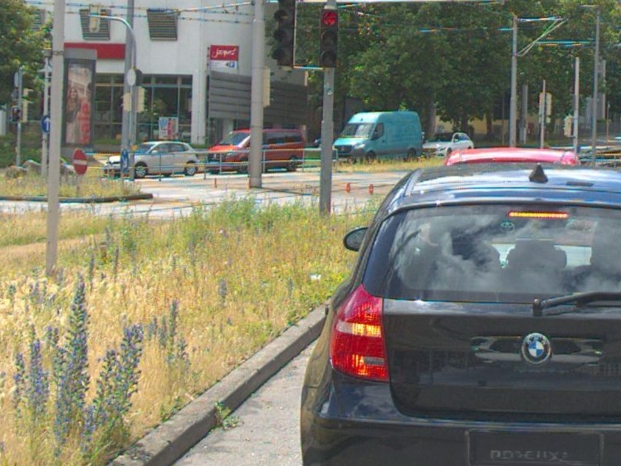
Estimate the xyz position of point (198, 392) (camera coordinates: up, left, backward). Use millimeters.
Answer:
(-839, 613, -7661)

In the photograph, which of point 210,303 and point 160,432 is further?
point 210,303

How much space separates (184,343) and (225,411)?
91 centimetres

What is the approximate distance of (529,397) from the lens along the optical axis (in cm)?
431

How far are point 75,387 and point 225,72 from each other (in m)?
66.0

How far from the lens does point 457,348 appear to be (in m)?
4.38

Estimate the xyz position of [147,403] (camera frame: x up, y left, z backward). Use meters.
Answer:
(-0.83, 0.83, -7.19)

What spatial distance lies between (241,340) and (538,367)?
5.25 metres

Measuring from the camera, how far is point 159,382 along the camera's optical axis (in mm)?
7388

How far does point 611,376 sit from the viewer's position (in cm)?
427

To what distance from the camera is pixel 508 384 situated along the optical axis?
432cm

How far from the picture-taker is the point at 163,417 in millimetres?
6894

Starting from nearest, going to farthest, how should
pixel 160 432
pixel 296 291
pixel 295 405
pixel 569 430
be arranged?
pixel 569 430
pixel 160 432
pixel 295 405
pixel 296 291

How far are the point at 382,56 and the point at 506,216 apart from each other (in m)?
67.2

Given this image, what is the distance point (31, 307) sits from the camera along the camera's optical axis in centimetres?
1058

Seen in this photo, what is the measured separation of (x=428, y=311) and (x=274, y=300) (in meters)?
6.41

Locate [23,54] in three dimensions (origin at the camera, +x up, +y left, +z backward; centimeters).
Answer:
(782, 1299, -6298)

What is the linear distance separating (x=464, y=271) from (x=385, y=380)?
26.7 inches

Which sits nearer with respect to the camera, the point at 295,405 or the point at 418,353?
the point at 418,353

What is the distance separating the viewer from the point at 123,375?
687cm

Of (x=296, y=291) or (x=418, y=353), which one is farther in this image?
(x=296, y=291)

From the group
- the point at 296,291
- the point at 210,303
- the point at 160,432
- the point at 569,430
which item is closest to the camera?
the point at 569,430

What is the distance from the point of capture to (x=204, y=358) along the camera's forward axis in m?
8.21
